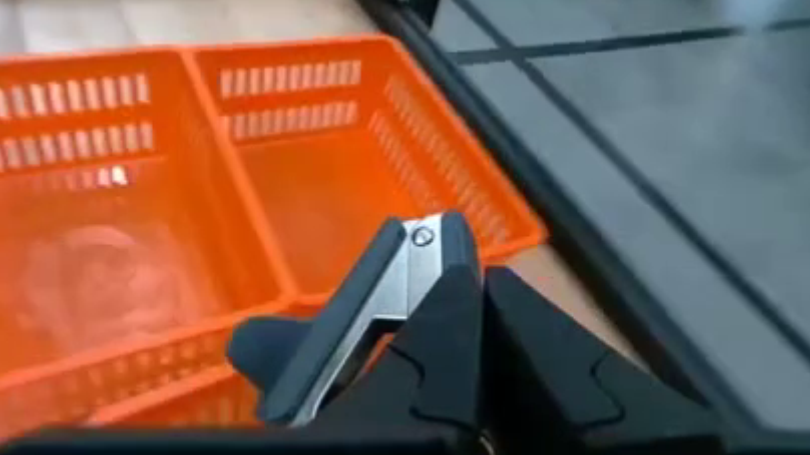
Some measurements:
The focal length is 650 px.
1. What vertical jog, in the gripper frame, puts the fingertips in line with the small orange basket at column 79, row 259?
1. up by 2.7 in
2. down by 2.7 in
2. down by 2.7 in
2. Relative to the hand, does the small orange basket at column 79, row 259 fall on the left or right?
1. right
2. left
2. left
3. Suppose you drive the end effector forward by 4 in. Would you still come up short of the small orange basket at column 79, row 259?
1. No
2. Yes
2. Yes
